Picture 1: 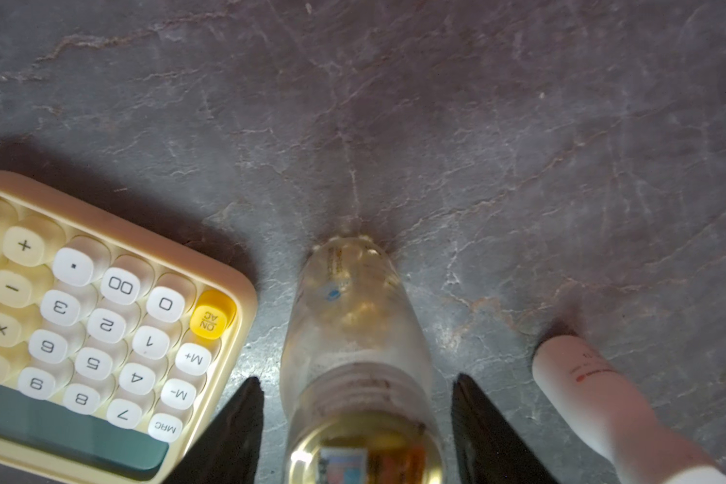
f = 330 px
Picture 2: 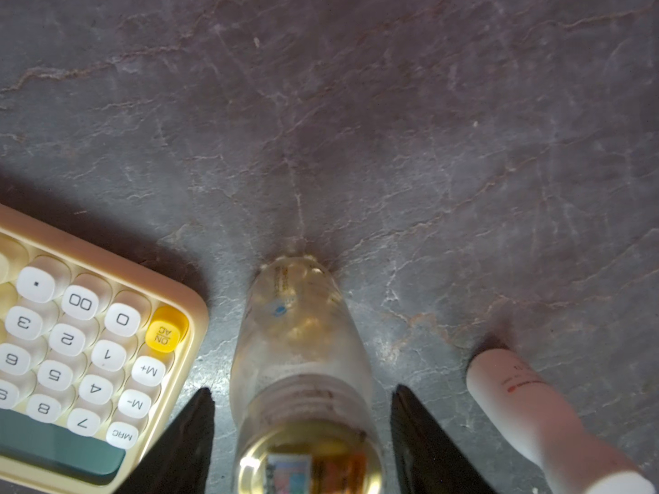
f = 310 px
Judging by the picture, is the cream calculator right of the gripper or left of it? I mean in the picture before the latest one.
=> Left.
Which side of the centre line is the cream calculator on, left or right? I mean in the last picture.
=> Left.
